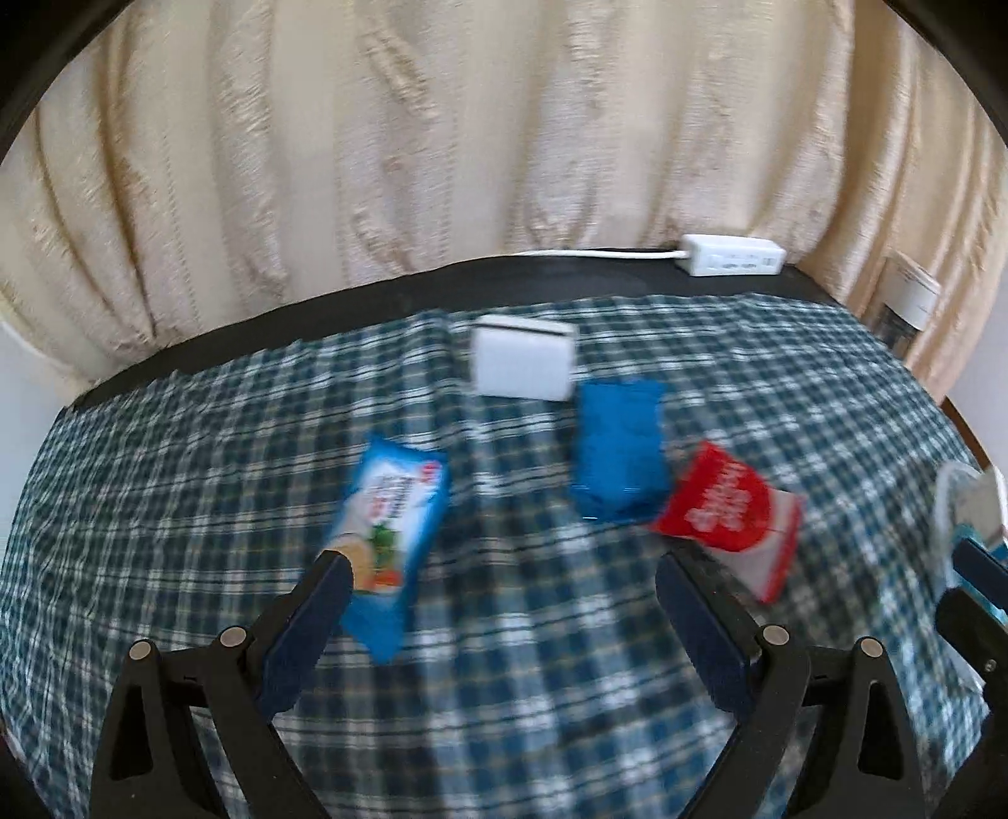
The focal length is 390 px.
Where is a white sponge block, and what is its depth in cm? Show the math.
Location: (523, 363)
Edges: (470, 354), (577, 362)
Span in pixels = √((577 - 470)² + (362 - 354)²) = 107 px
Physical span ≈ 6.4 cm
Distance = focal length × physical span / span in pixels = 390 × 6.4 / 107 = 23.3 cm
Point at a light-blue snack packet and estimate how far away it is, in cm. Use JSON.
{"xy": [391, 530], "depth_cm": 17.0}
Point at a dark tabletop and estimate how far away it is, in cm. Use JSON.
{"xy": [391, 290], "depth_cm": 35.4}
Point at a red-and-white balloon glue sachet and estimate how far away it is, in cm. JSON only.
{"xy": [731, 511], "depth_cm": 17.0}
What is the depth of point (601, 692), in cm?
13.9
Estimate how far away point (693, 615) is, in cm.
8.0
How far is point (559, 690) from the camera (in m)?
0.140
